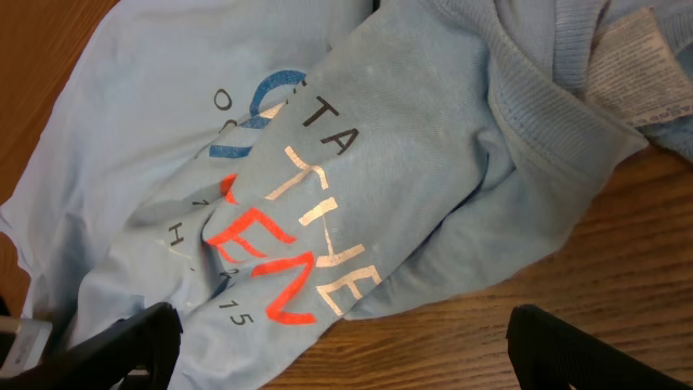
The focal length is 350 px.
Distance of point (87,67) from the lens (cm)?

Roughly 28.1 cm from the viewpoint.

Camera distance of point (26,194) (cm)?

Around 36.3 cm.

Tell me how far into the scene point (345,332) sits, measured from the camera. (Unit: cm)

It's 20.5 cm away.

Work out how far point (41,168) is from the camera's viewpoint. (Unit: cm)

Roughly 34.1 cm.

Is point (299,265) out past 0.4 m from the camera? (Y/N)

N

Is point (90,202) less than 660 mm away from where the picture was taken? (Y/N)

Y

